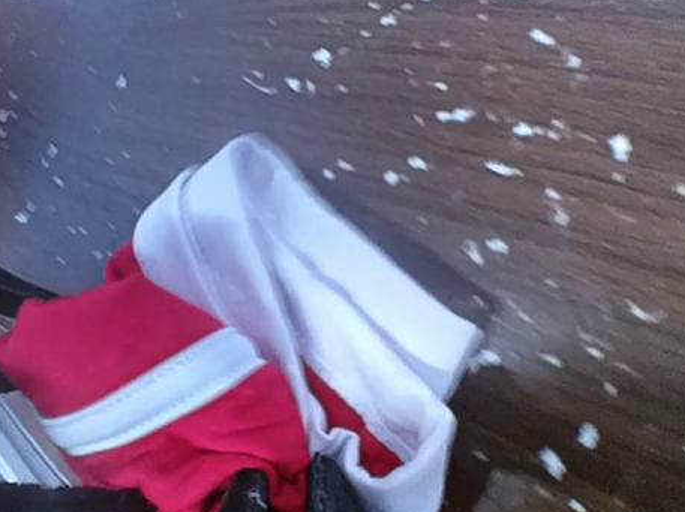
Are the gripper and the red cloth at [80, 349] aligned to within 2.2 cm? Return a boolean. false
